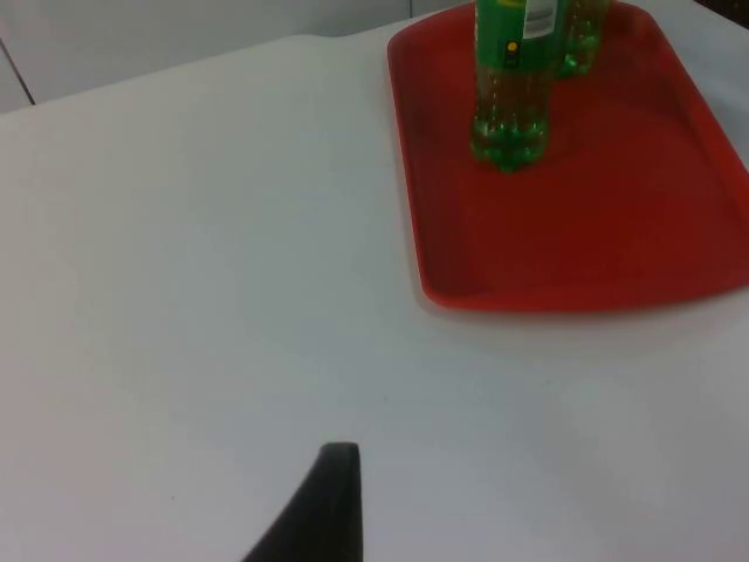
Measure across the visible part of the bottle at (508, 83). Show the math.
Actual size ~ 5.4 cm
Edges: (476, 83), (550, 85)
Size in pixels = sqrt((550 - 476)**2 + (85 - 83)**2) = 74 px
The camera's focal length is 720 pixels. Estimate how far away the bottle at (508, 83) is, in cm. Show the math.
Distance = focal length * actual size / size in pixels = 720 * 5.4 / 74 = 52.5 cm
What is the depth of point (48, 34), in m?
0.651
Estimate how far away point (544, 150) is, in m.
0.590
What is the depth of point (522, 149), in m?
0.568
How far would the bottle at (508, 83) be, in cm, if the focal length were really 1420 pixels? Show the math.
Distance = focal length * actual size / size in pixels = 1420 * 5.4 / 74 = 103.6 cm
